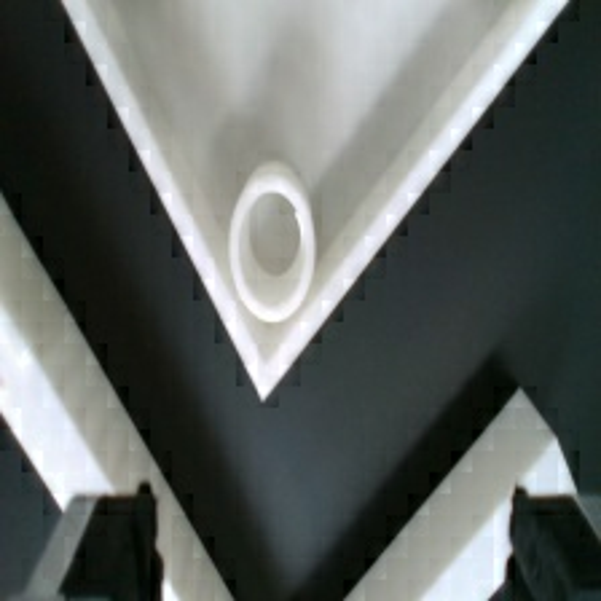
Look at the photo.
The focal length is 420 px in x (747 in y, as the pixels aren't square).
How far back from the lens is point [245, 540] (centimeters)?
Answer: Approximately 21.0 centimetres.
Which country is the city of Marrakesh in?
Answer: Morocco
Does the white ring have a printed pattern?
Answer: No, it's plain
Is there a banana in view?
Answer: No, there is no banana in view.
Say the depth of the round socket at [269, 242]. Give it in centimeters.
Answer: Approximately 18.6 centimetres.
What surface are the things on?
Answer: A plain, dark surface
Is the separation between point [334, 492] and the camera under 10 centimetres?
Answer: No.
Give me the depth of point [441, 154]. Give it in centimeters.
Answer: Approximately 15.6 centimetres.
